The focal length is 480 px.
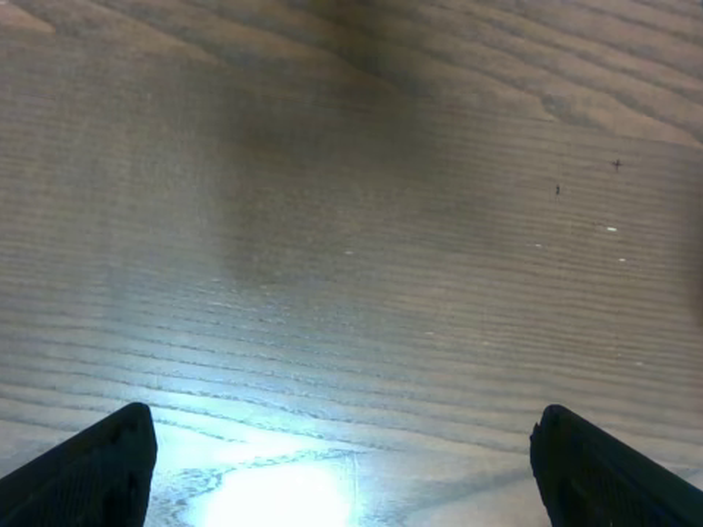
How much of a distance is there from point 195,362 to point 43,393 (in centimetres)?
6.9

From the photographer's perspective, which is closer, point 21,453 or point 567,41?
point 21,453

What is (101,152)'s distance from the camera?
0.217m

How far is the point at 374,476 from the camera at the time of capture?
0.240m

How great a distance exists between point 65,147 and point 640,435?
0.332 meters

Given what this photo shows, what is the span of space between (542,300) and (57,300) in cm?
24.0

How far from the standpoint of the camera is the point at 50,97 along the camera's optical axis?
21.2cm

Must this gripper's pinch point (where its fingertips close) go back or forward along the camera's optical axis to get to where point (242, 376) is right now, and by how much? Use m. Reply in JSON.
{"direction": "forward", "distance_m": 0.134}

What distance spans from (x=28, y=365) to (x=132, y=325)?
4.9cm

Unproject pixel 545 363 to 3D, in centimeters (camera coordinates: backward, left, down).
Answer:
(-25.5, -10.3, 5.4)

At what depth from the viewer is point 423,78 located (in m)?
0.242

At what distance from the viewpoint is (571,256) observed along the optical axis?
257mm

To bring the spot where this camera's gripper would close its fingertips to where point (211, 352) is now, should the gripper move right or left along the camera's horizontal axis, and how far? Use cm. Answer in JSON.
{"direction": "left", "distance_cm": 6.4}

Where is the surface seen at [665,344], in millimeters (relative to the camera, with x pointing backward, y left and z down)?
(-267, -175, 45)

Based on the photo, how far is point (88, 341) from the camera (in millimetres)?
217

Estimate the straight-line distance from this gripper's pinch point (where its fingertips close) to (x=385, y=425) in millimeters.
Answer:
155

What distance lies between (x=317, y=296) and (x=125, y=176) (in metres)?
0.106

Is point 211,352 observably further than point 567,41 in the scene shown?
No

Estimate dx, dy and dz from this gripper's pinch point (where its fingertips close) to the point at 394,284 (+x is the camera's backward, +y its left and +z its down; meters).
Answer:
(-0.146, -0.025, -0.023)

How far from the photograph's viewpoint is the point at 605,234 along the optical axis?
0.853 feet

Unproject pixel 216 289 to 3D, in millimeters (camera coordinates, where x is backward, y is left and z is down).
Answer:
(-226, 65, 12)

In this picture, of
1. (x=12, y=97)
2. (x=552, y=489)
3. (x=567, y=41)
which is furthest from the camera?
(x=567, y=41)

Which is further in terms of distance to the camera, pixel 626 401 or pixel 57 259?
pixel 626 401

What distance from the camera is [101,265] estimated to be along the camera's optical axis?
217 millimetres

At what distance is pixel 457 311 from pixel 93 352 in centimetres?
17.8

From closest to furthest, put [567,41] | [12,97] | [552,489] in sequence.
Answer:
[552,489] < [12,97] < [567,41]

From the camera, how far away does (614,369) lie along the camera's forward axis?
0.262 meters
